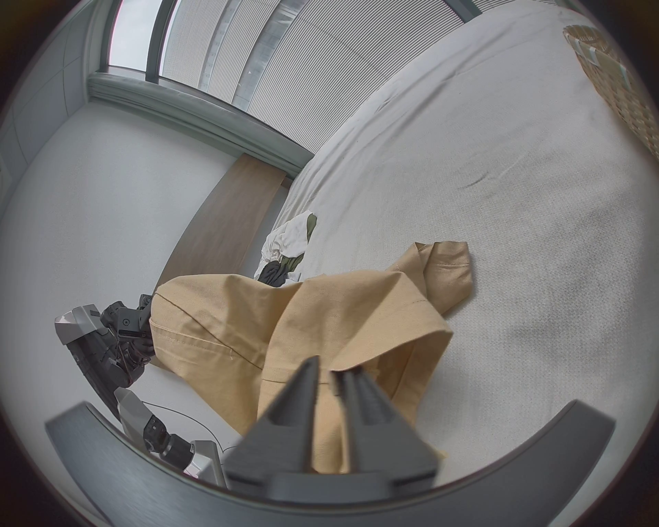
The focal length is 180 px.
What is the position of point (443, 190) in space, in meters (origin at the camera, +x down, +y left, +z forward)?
(-0.083, -0.130, 0.172)

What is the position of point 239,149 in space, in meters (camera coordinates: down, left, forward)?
(-0.875, 0.692, 1.130)

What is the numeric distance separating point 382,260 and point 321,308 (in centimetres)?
12.6

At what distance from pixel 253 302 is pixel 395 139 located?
37.7 cm

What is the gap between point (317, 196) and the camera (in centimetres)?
57.8

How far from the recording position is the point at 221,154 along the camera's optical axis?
1.140m

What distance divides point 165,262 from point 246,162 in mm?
902

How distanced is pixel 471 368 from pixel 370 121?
0.657 m

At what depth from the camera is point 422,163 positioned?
0.706ft

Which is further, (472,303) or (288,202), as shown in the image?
(288,202)

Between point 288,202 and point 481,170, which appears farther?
point 288,202

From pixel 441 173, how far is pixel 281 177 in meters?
1.340

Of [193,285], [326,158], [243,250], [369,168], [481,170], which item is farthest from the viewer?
[243,250]

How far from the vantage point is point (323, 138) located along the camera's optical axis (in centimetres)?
109.2

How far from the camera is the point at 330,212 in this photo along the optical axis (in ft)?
1.416

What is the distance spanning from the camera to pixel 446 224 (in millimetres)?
158

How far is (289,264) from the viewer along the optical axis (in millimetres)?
505

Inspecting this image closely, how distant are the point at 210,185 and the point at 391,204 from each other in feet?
4.270

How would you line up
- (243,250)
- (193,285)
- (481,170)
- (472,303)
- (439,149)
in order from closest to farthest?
(472,303) < (481,170) < (193,285) < (439,149) < (243,250)

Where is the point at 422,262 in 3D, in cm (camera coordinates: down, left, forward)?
(-0.1, -7.7, 13.8)

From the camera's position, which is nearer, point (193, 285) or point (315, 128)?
point (193, 285)

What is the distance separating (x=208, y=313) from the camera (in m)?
0.147

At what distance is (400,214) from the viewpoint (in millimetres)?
222
